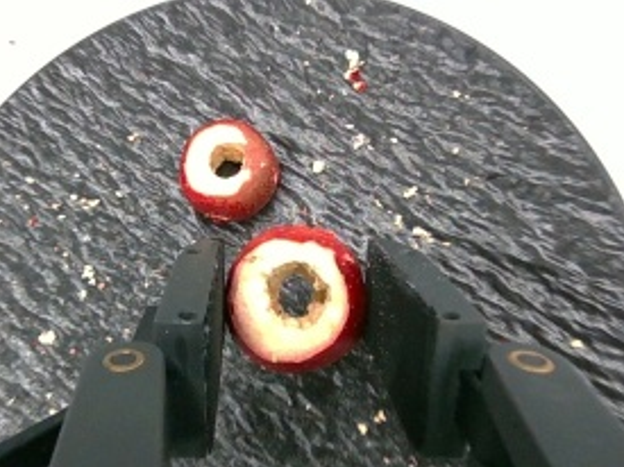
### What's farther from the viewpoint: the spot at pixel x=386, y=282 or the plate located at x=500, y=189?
plate located at x=500, y=189

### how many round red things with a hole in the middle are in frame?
Two

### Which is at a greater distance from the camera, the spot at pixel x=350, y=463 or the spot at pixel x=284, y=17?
spot at pixel x=284, y=17

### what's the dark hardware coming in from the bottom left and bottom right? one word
Gripper

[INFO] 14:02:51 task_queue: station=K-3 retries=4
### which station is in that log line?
K-3

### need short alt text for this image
Red, round pieces with pale cut tops and holes through them on a dark, textured surface scattered with crumbs.

